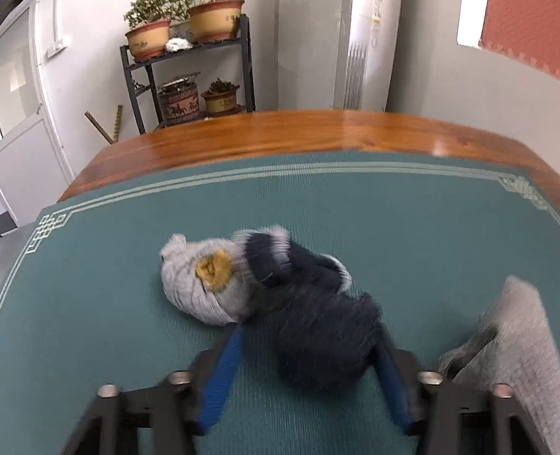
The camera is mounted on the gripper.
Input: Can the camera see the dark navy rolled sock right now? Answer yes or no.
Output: Yes.
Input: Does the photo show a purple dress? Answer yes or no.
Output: No.
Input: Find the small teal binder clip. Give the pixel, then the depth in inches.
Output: Not in the image.
